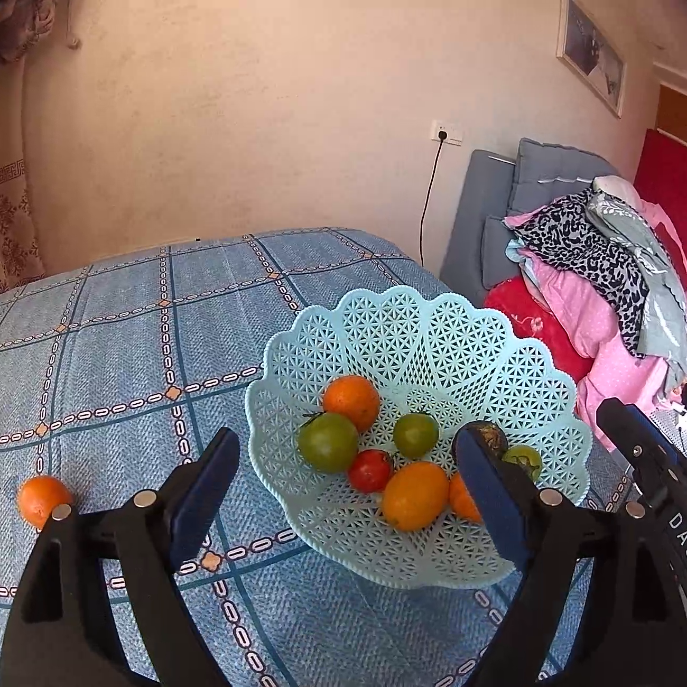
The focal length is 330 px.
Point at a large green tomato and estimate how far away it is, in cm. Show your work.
Location: (326, 439)
Edges: (297, 442), (357, 442)
Size in the image = 357 - 297 = 60 px
True size ≈ 3.4 cm
Distance from the camera = focal length * true size / size in the image = 330 * 3.4 / 60 = 18.7 cm
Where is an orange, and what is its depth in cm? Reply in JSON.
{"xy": [415, 499], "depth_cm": 15.9}
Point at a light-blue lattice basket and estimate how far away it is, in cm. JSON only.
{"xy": [447, 359], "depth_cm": 26.4}
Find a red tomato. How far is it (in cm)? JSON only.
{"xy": [370, 471], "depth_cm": 18.1}
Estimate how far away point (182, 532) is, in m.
0.063
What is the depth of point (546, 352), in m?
0.215
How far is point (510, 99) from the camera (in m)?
1.071
